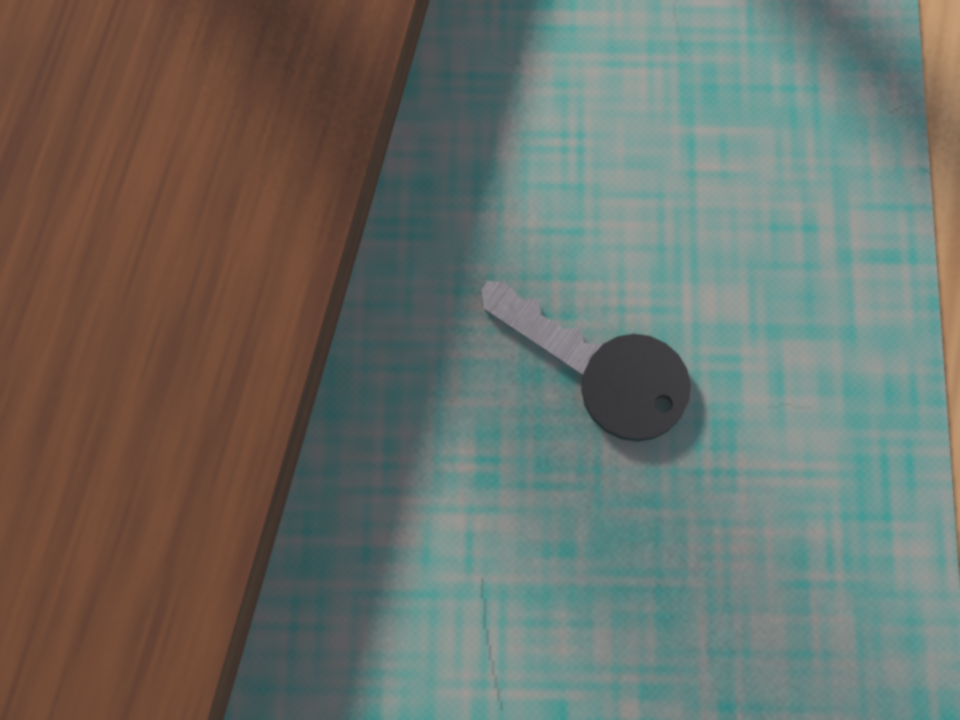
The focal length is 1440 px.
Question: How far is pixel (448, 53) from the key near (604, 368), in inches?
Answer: ~3.3 in

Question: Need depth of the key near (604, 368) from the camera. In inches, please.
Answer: ~12.2 in

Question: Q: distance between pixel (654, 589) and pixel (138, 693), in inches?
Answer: ~4.2 in

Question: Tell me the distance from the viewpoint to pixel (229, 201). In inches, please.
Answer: ~12.0 in

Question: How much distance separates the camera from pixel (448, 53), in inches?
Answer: ~13.1 in

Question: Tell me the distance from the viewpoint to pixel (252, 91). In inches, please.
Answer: ~12.2 in

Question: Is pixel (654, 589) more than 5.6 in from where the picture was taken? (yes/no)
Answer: yes

